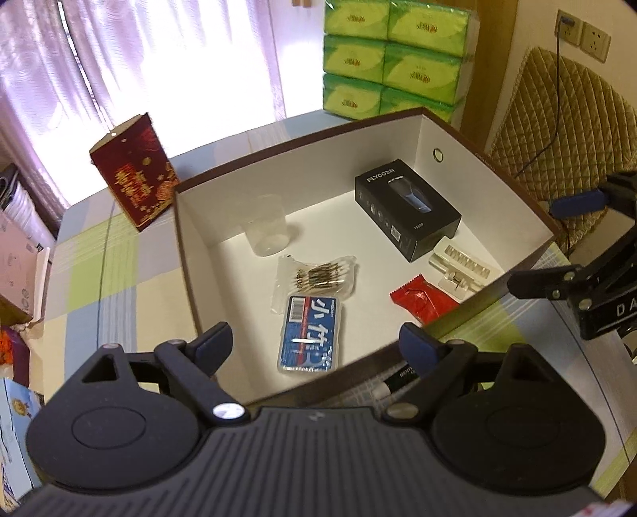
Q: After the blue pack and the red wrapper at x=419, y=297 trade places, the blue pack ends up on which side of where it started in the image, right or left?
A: right
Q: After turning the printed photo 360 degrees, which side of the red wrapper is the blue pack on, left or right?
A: left
